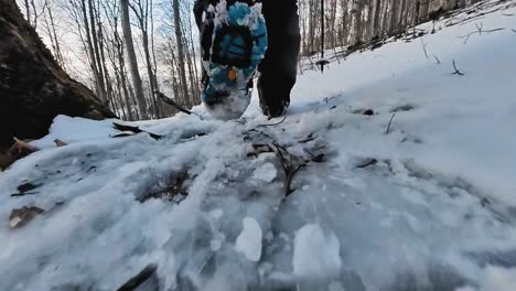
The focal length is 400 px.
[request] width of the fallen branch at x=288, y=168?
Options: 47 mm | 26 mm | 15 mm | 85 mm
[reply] 26 mm
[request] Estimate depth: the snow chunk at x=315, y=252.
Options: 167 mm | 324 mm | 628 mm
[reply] 324 mm
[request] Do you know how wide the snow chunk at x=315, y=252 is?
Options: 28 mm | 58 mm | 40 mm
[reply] 40 mm
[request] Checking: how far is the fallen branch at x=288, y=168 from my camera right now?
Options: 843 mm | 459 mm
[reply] 459 mm
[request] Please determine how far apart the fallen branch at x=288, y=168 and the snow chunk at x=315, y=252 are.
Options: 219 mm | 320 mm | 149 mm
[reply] 149 mm
